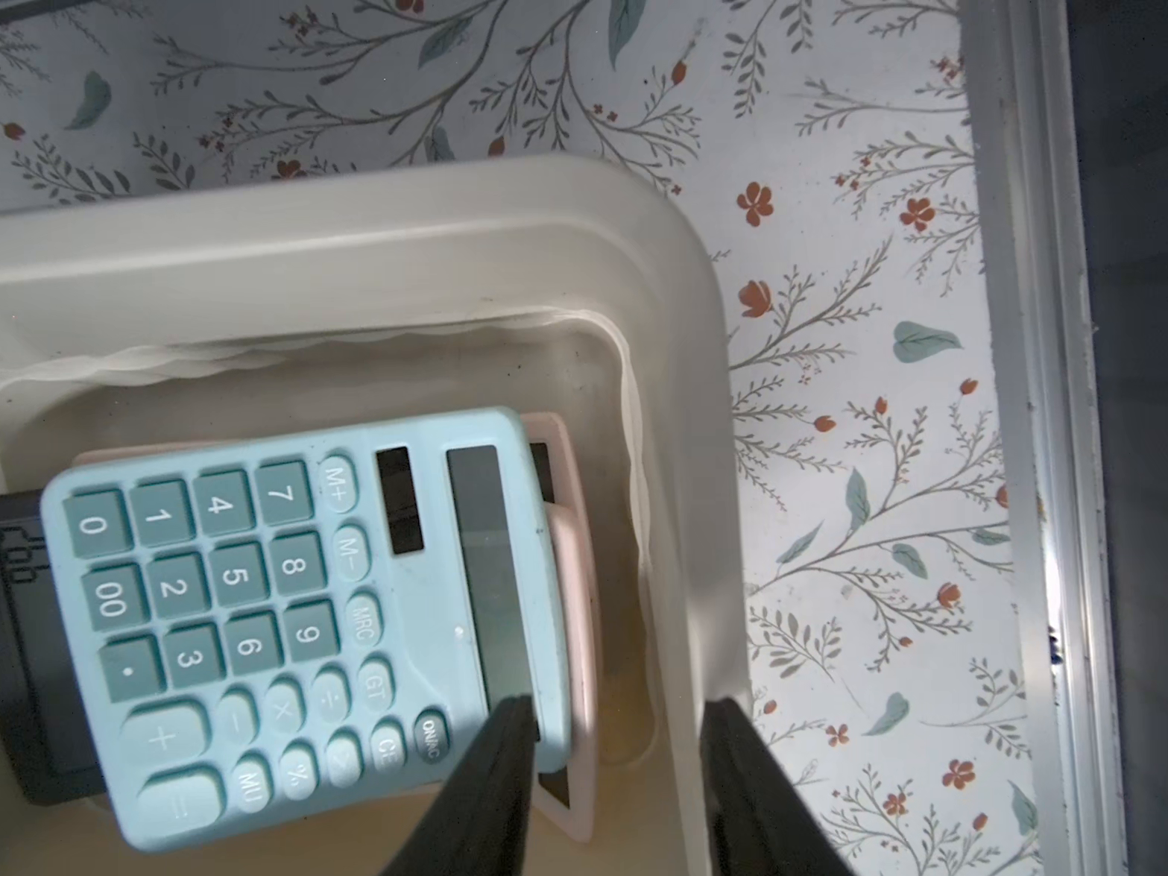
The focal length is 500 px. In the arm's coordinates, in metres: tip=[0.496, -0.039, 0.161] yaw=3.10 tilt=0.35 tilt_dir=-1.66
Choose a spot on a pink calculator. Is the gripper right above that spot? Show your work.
Pink calculator: at (584, 589)
Where the gripper would land: (620, 511)
Error right in the picture ~ -0.013 m
Error up in the picture ~ -0.006 m
Picture right, in the arm's axes = (cos(yaw), sin(yaw)) = (cos(3.10), sin(3.10)) = (-0.999, 0.042)
Picture up, in the arm's axes = (-sin(yaw), cos(yaw)) = (-0.042, -0.999)
Move = error right * picture right + error up * picture up = -0.013 * (-0.999, 0.042) + (-0.006) * (-0.042, -0.999) = (0.013, 0.005) m
New position = tip + move = (0.496, -0.039) + (0.013, 0.005) = (0.509, -0.034) m
Distance to move = sqrt(0.013**2 + 0.005**2) = 0.014 m
Lined up (within 0.02 m)? 0.014 < 0.02, so yes
